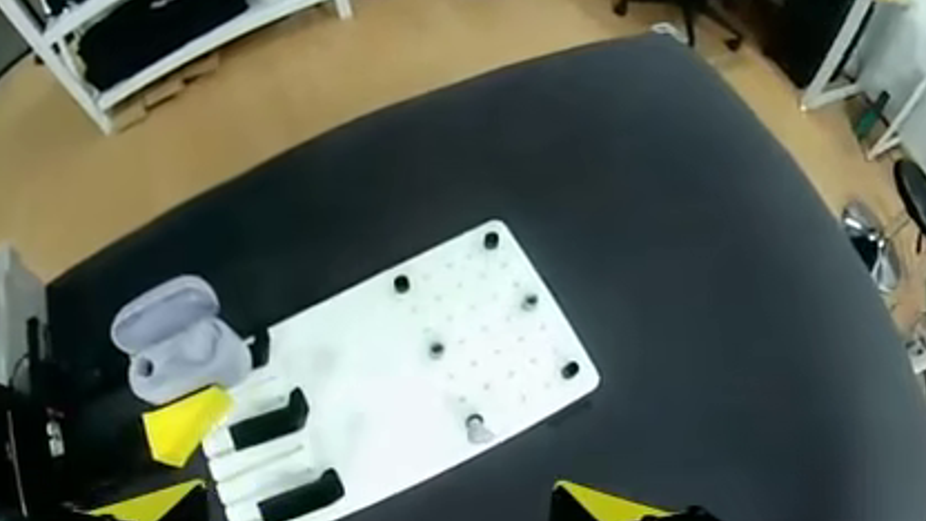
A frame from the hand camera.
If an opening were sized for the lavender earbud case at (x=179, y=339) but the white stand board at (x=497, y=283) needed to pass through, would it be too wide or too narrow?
too narrow
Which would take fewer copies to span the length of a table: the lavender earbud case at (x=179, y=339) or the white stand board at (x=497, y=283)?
the white stand board
